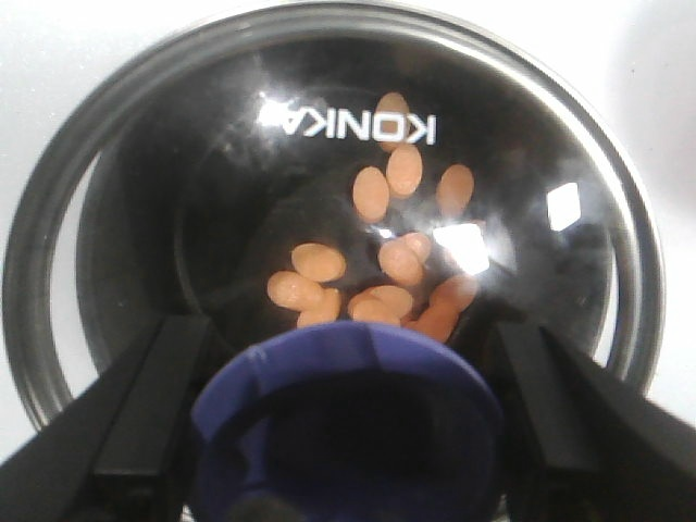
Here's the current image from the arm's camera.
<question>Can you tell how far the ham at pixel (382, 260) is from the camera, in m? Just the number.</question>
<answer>0.252</answer>
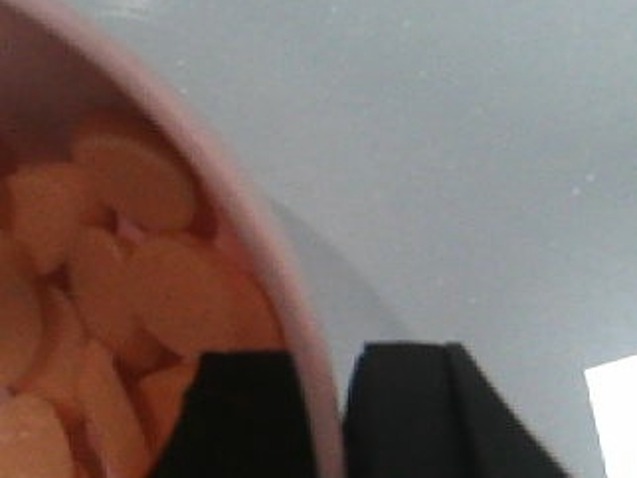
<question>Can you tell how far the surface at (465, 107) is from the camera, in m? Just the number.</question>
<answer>0.169</answer>
